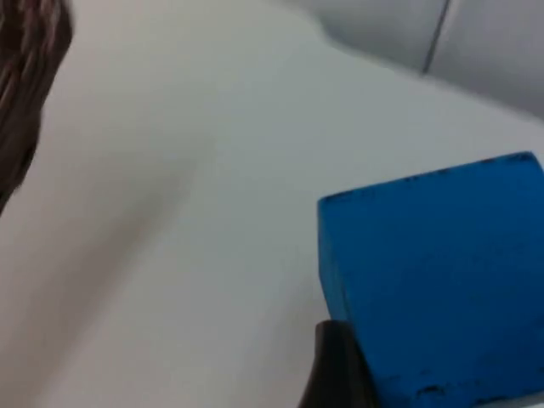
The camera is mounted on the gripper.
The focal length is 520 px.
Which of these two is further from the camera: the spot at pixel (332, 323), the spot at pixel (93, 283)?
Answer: the spot at pixel (93, 283)
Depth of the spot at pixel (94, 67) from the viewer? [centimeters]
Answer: 48.3 centimetres
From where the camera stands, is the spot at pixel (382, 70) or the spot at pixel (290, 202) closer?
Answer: the spot at pixel (290, 202)
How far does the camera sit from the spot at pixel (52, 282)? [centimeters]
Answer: 36.6 centimetres
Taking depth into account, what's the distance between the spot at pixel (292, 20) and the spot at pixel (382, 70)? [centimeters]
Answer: 10.8 centimetres
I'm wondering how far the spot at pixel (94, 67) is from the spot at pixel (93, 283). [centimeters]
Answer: 22.2 centimetres
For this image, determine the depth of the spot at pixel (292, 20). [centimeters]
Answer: 51.9 centimetres
